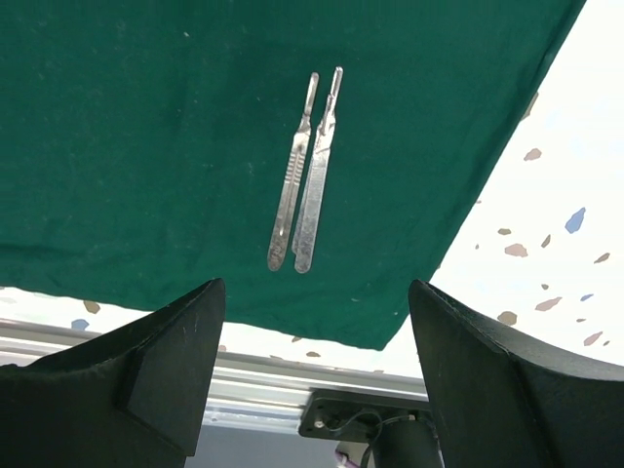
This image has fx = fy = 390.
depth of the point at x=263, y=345 32.9 cm
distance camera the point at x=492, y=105 21.9 cm
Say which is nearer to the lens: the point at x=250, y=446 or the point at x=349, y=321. the point at x=349, y=321
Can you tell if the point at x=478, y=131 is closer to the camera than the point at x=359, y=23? nope
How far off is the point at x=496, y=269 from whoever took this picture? 29.4 cm
